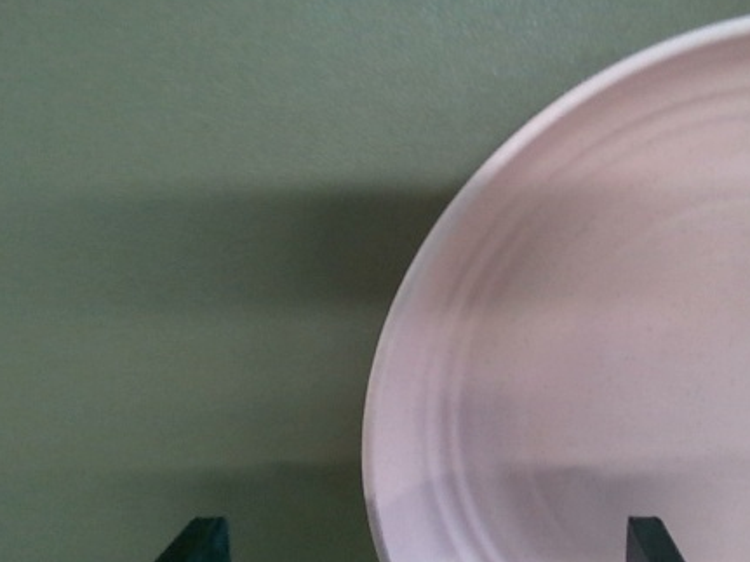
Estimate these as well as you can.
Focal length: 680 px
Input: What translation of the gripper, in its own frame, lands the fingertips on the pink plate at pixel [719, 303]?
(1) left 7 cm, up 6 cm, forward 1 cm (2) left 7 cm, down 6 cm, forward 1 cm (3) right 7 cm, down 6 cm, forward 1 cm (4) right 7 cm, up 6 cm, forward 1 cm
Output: (4) right 7 cm, up 6 cm, forward 1 cm
